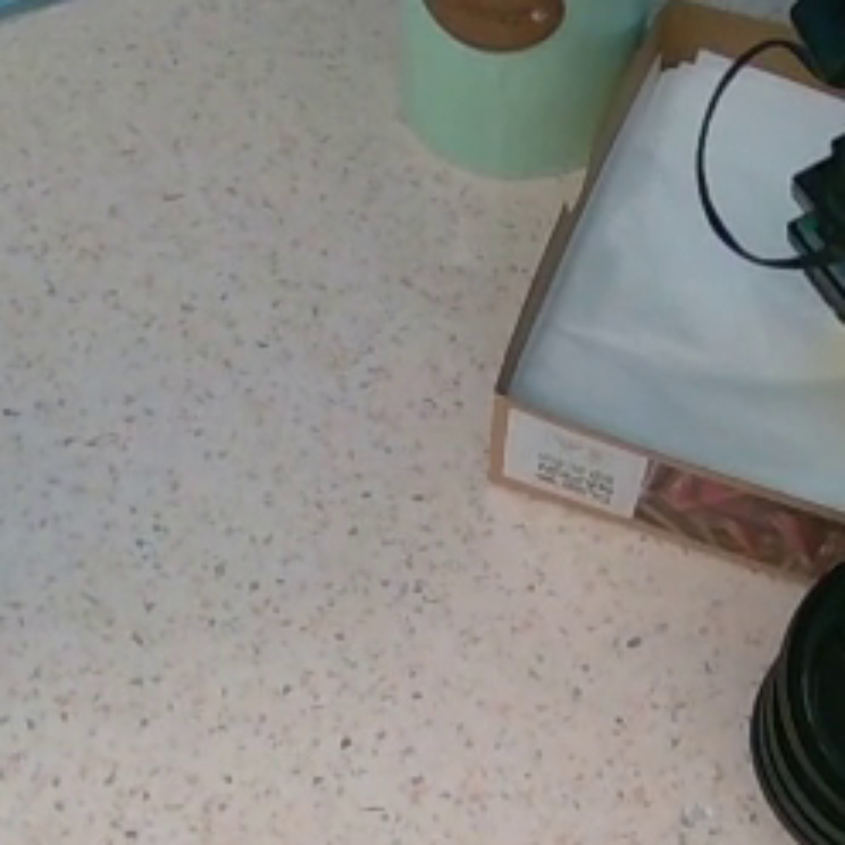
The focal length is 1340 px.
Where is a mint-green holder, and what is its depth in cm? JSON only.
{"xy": [509, 5], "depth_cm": 49.1}
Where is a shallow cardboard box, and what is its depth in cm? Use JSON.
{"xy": [577, 454], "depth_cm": 45.8}
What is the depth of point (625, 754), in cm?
44.7
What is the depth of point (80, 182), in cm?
55.6
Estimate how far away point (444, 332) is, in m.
0.53
